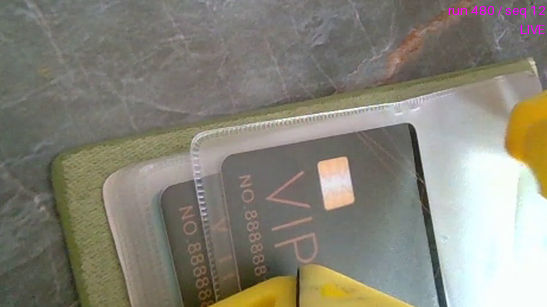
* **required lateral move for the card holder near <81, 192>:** left
